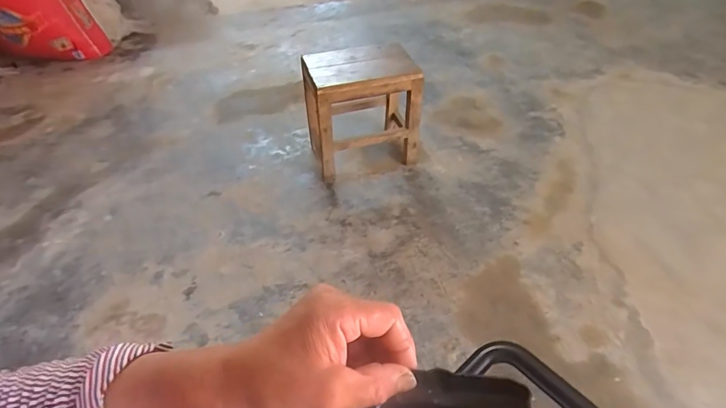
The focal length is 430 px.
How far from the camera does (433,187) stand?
1.16 metres

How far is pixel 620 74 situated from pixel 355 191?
44.32 inches

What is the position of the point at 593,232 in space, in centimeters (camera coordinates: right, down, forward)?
(56.2, 7.0, 104.1)

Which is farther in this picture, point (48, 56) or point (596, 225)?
point (48, 56)

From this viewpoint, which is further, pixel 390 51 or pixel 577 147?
pixel 577 147

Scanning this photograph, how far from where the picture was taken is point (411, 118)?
1.12 m

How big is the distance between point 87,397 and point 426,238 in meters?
0.83

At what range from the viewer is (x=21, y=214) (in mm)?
1141

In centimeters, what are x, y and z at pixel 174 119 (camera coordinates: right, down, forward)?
(-63.1, -28.3, 143.1)

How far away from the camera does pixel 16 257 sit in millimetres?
1020

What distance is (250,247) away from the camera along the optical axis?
1.02 metres

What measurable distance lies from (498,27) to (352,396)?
1955 millimetres

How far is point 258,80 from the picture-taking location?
5.152 feet

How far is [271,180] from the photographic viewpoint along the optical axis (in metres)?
1.22

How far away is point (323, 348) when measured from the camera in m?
0.26

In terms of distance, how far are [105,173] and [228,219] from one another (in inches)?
18.77

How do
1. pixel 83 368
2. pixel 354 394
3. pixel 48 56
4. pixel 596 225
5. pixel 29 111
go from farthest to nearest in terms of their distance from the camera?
1. pixel 48 56
2. pixel 29 111
3. pixel 596 225
4. pixel 83 368
5. pixel 354 394

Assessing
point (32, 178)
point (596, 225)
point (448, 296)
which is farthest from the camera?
point (32, 178)

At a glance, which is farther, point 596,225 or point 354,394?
point 596,225

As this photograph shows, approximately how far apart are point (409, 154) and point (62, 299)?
0.91 meters

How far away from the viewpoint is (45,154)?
1.30 meters

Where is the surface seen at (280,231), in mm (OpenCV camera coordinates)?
(-203, 68, 1055)

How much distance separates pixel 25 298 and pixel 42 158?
532mm
